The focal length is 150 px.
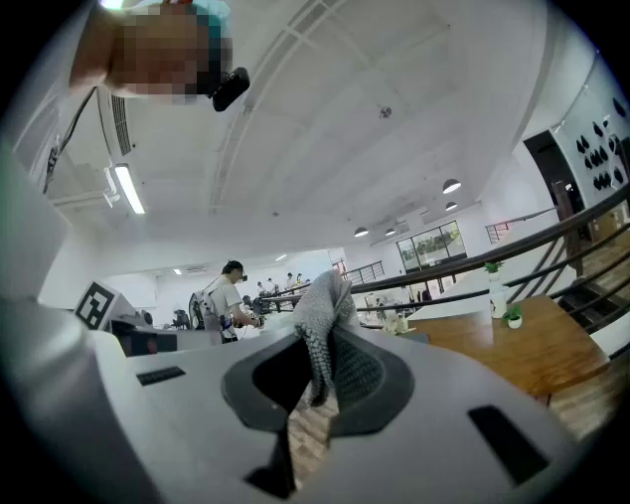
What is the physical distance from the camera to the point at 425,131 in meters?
2.28

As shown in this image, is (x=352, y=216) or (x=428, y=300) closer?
(x=428, y=300)

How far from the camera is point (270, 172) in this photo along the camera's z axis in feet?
9.40

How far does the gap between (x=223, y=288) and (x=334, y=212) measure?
14.289ft

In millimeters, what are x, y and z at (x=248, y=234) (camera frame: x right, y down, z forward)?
(-1705, -459, 3683)

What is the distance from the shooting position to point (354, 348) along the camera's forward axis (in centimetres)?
6.9

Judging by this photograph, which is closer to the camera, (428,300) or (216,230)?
(428,300)

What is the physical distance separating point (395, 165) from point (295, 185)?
2680mm

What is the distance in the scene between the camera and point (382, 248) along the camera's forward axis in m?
6.72

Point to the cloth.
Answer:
[322,321]

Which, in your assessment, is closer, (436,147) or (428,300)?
(428,300)

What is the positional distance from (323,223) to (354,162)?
2.23 meters

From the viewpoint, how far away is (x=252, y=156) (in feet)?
7.78

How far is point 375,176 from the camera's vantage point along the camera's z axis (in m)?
3.67

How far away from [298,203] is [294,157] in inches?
60.06

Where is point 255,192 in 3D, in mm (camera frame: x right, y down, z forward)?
(-1386, -1392, 3248)

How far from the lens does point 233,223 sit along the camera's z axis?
349.0 cm

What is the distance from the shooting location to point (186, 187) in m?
2.31
